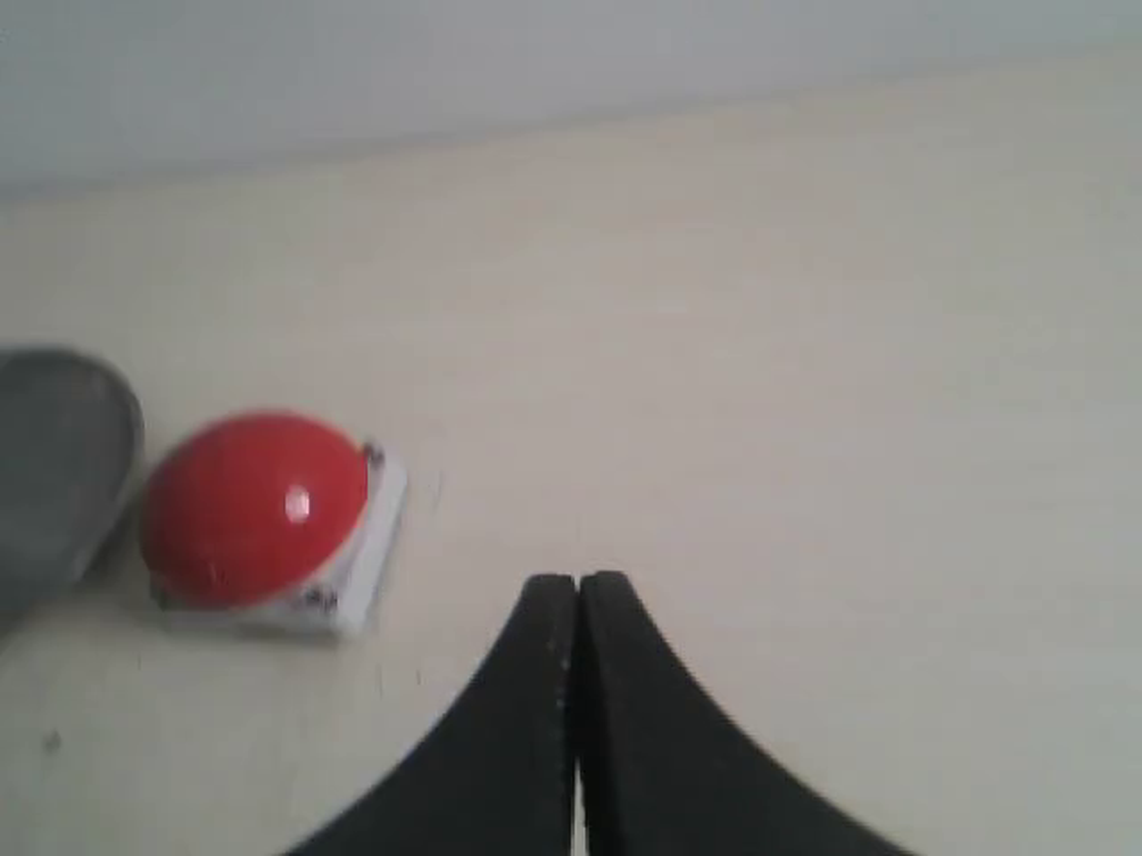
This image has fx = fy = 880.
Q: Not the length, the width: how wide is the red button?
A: 8.3 centimeters.
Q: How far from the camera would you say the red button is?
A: 32.3 centimeters.
